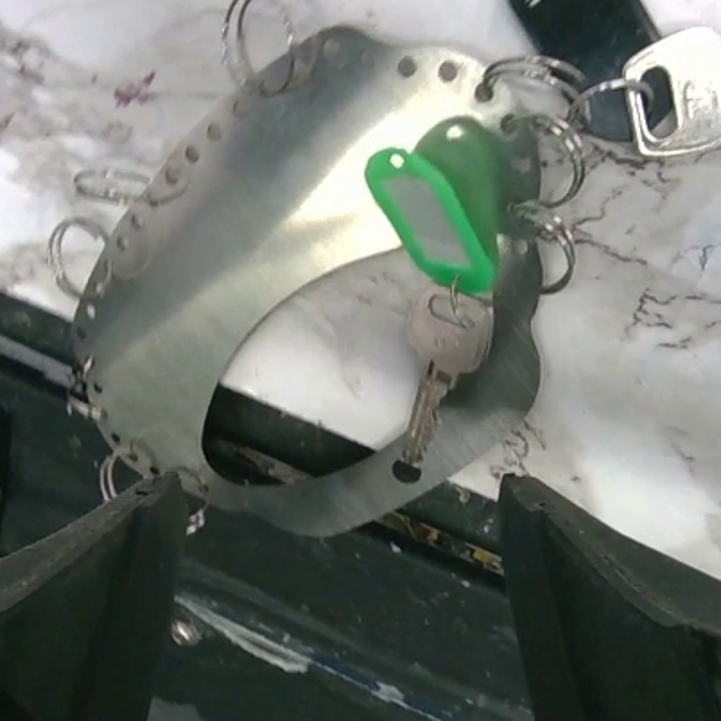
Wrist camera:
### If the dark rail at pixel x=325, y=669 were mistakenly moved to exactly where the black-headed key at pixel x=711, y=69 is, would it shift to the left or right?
Right

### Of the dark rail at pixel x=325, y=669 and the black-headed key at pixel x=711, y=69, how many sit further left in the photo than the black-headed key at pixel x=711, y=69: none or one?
One

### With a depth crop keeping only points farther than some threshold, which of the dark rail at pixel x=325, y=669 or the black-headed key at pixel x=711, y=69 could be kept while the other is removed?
The dark rail

